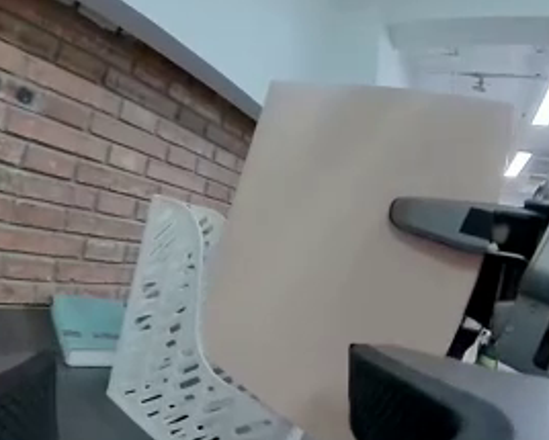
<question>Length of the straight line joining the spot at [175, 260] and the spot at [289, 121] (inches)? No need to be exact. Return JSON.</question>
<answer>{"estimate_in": 8}</answer>
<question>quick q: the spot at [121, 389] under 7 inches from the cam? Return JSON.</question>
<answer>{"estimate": false}</answer>
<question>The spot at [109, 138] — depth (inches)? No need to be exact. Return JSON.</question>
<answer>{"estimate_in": 25}</answer>
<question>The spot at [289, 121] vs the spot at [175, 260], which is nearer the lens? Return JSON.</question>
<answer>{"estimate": "spot at [289, 121]"}</answer>
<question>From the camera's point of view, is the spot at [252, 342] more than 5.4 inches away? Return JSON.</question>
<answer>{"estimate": true}</answer>
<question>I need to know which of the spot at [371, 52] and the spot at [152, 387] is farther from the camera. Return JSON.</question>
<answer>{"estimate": "spot at [371, 52]"}</answer>
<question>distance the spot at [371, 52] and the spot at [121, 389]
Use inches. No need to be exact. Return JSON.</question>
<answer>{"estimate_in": 56}</answer>
